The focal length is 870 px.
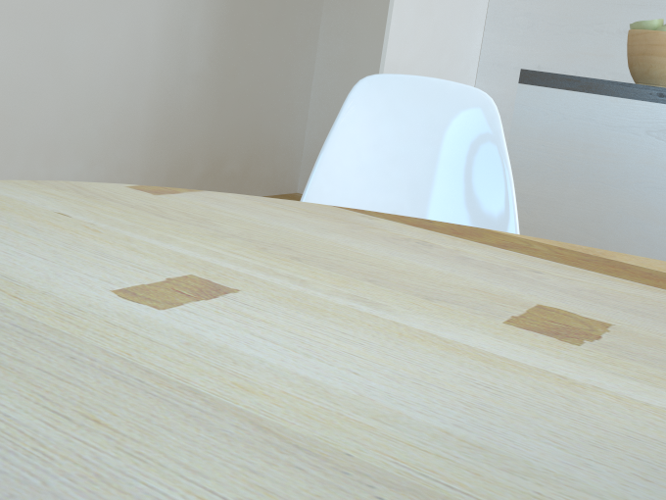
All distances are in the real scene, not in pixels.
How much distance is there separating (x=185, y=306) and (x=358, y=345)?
5.0 inches

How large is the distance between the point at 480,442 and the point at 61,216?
51cm

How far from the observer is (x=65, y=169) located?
395 centimetres

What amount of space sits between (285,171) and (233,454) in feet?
16.8

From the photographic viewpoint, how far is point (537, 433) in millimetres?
492

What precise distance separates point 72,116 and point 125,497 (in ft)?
12.4

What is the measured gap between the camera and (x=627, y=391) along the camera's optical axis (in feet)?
1.91

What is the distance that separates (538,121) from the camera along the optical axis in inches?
91.7

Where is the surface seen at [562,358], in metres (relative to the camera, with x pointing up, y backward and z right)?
(-0.08, -0.63, 0.16)

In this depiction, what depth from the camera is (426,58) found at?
378 cm

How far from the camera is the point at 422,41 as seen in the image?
3.72m

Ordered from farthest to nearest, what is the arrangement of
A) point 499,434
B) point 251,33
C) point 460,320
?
point 251,33
point 460,320
point 499,434

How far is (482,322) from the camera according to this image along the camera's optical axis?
690 millimetres

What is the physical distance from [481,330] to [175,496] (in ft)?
1.14

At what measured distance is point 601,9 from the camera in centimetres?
394

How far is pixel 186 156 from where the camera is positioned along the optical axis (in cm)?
465

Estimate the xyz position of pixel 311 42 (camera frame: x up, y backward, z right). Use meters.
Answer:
(1.31, -5.39, -0.13)

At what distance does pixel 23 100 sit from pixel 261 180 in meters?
1.88

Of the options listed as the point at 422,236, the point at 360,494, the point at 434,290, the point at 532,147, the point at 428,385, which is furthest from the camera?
the point at 532,147

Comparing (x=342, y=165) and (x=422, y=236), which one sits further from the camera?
(x=342, y=165)

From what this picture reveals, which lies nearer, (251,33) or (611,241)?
(611,241)

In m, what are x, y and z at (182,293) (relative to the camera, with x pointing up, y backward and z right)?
(-0.03, -0.64, -0.11)

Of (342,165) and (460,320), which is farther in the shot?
(342,165)
